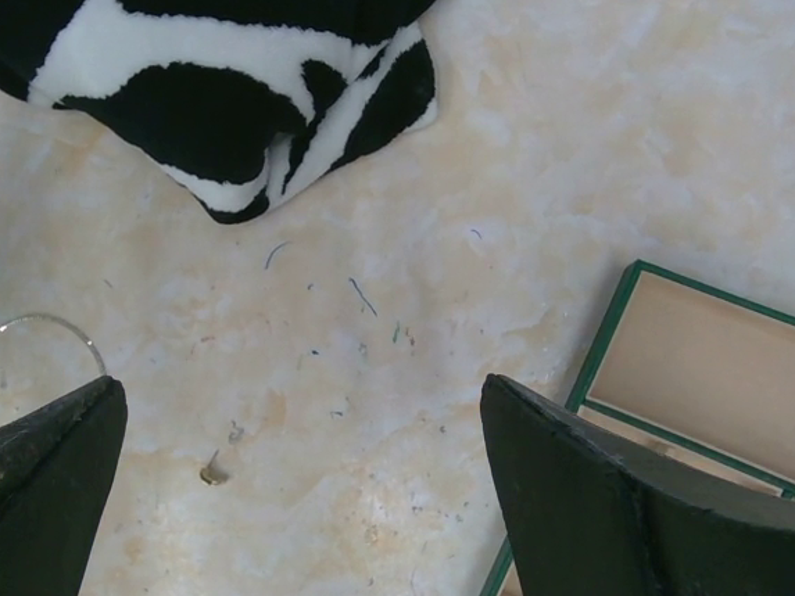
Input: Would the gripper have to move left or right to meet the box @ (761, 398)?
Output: right
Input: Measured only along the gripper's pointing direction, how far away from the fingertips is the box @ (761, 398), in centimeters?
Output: 5.9
